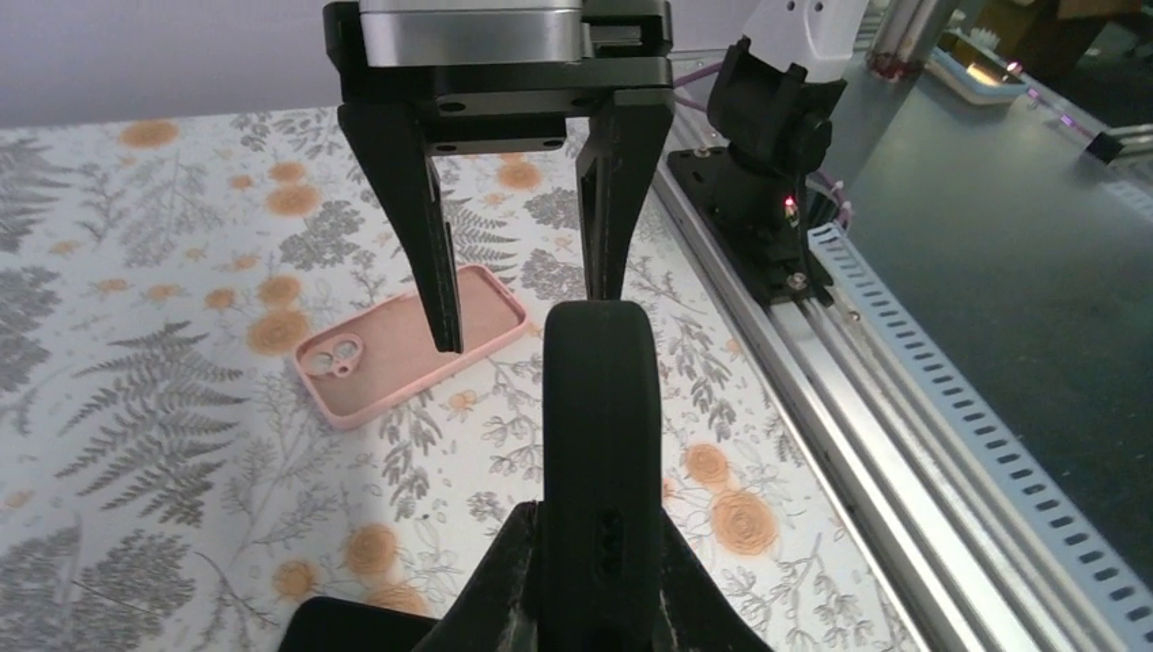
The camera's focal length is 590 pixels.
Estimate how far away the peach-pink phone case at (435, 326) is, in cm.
40.7
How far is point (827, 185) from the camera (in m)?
0.568
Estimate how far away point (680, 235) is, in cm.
51.3
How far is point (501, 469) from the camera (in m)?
0.356
